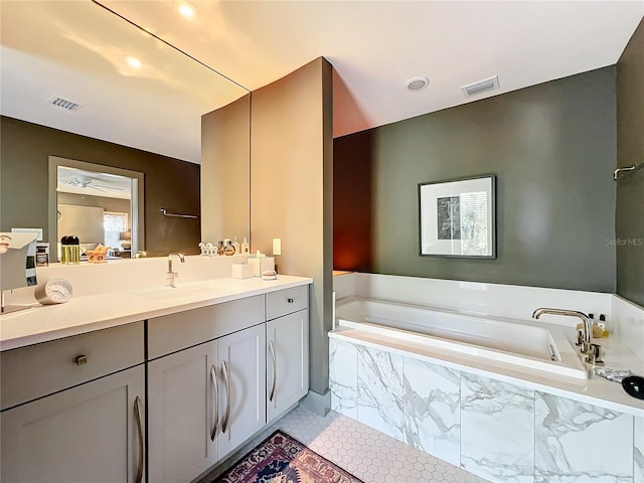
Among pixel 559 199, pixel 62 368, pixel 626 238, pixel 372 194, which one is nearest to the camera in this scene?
pixel 62 368

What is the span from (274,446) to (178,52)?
96.8 inches

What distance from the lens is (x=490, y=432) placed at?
4.32 ft

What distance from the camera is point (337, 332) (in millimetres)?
1856

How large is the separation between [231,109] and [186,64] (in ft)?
1.32

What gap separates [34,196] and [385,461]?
84.4 inches

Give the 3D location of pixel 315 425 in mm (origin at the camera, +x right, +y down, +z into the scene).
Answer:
(-42, 1179, 1708)

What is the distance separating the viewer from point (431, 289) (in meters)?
2.52

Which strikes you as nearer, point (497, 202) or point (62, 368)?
point (62, 368)

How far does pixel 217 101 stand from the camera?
2006 millimetres

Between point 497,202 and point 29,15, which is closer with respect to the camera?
point 29,15

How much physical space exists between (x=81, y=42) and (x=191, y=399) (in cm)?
192

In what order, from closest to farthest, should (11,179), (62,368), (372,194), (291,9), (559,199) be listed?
1. (62,368)
2. (11,179)
3. (291,9)
4. (559,199)
5. (372,194)

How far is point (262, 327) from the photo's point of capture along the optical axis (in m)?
1.50

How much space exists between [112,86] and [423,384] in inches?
97.0

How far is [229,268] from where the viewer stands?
6.43ft

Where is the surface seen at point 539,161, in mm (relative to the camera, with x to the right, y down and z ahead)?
(1696, -623, 2070)

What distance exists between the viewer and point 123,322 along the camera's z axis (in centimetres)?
95

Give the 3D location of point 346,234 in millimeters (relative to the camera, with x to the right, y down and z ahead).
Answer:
(285, -76, 3072)

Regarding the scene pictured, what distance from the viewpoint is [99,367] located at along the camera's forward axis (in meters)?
0.91

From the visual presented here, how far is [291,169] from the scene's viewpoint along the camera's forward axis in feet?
6.42

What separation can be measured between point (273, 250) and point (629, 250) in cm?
231
